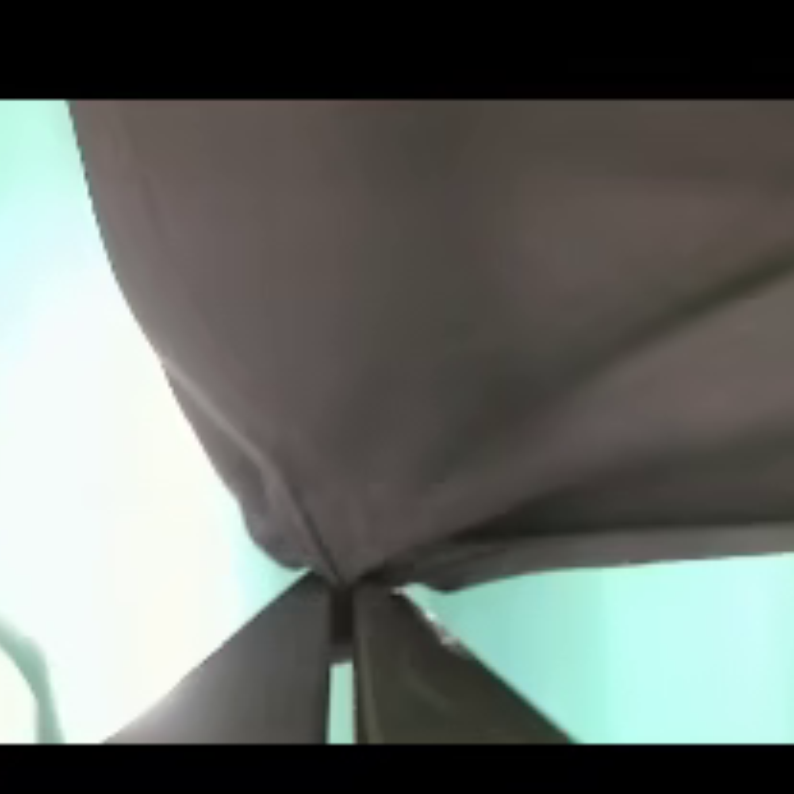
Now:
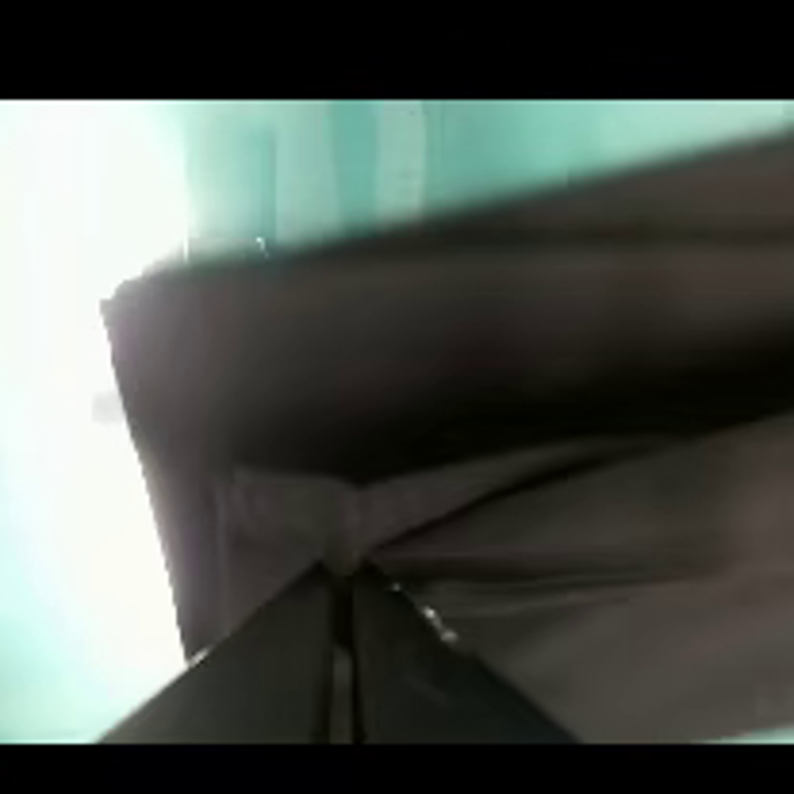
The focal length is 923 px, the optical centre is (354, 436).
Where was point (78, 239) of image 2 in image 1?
[118, 325]
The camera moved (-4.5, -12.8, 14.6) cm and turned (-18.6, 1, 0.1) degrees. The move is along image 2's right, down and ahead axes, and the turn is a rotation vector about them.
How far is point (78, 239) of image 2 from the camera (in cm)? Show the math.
In image 1: (118, 325)
Lens distortion: small
Without the rotation = (118, 325) rotated by (18.6, -1, -0.1) degrees = (76, -4)
Shift in y = -4 - 239 = -243 px
Pixels from centre = -4 - 436 = -440 px
Depth = (focal length * move down - pixels from centre * move ahead) / shift = (923 * (-12.8) - (-440) * 14.6) / (-243) = (-11814.4 - (-6424)) / (-243) = -5390.4 / (-243) = 22.2 cm
